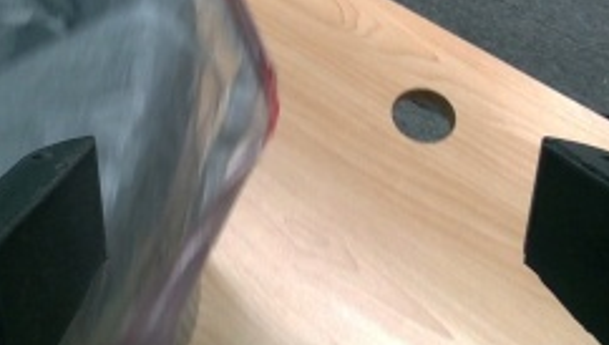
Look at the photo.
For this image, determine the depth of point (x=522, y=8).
The distance from the camera to point (x=522, y=8) is 51.4 inches.
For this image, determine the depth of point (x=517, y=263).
The distance from the camera to point (x=517, y=263) is 15.3 inches.
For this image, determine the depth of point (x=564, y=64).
The distance from the camera to point (x=564, y=64) is 49.0 inches.
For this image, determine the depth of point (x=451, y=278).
The distance from the camera to point (x=451, y=278) is 15.0 inches.
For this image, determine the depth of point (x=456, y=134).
The distance from the camera to point (x=456, y=134) is 16.9 inches.
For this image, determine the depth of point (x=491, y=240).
The distance from the camera to point (x=491, y=240) is 15.5 inches.
